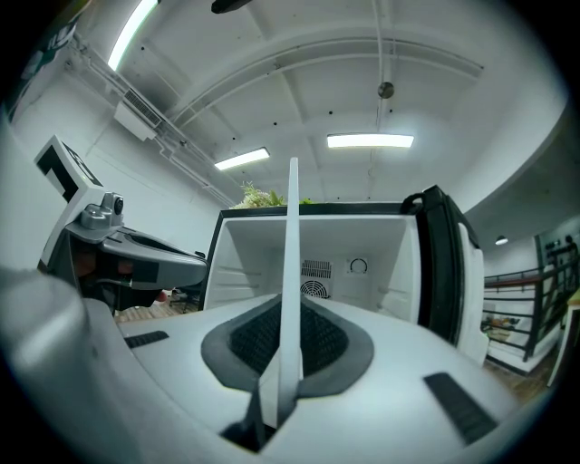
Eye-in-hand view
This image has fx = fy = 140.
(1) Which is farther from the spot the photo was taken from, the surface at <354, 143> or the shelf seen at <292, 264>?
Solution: The surface at <354, 143>.
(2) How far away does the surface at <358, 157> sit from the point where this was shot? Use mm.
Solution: 2735mm.
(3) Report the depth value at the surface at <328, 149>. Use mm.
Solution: 2713mm.
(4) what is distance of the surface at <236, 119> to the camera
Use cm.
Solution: 218.3cm.
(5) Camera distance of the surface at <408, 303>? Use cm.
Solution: 13.8cm.
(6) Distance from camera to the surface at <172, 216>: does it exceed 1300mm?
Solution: Yes.
